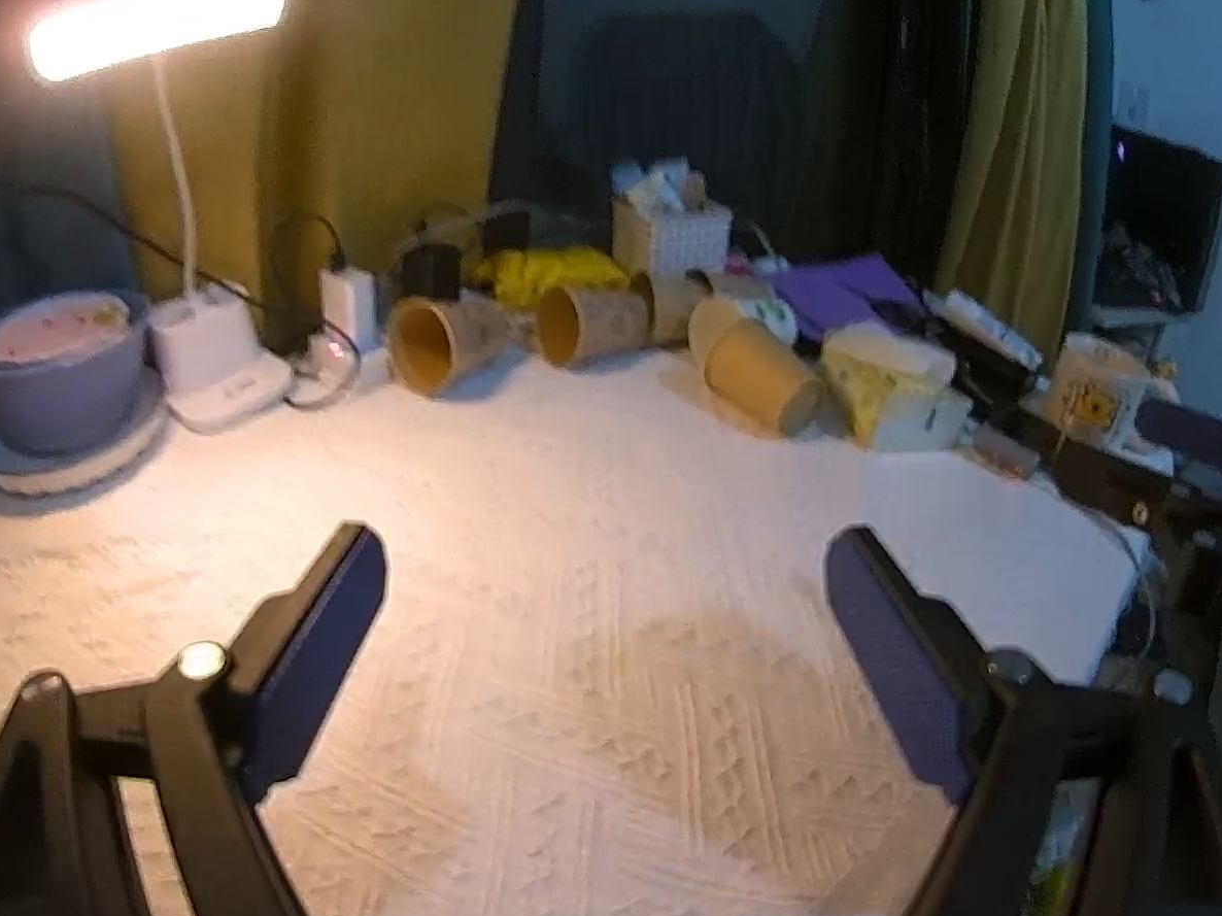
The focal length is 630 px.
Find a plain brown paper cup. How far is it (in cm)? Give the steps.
Location: (751, 369)
Edges: (719, 339), (809, 425)
Apparent size = √((809 - 719)² + (425 - 339)²) = 124 px
Real size ≈ 9.6 cm
Distance = focal length × real size / apparent size = 630 × 9.6 / 124 = 48.8 cm
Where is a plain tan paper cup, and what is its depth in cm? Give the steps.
Location: (437, 341)
Edges: (389, 349), (508, 342)
Apparent size = √((508 - 389)² + (349 - 342)²) = 119 px
Real size ≈ 9.9 cm
Distance = focal length × real size / apparent size = 630 × 9.9 / 119 = 52.4 cm
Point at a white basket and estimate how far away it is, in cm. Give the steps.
Location: (666, 243)
Edges: (613, 236), (729, 241)
Apparent size = √((729 - 613)² + (241 - 236)²) = 116 px
Real size ≈ 12.1 cm
Distance = focal length × real size / apparent size = 630 × 12.1 / 116 = 65.7 cm
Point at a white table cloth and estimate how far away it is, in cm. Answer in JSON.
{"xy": [608, 783], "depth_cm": 21.2}
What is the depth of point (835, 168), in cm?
117.7
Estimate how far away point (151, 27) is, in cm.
23.4
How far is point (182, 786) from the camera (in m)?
0.048
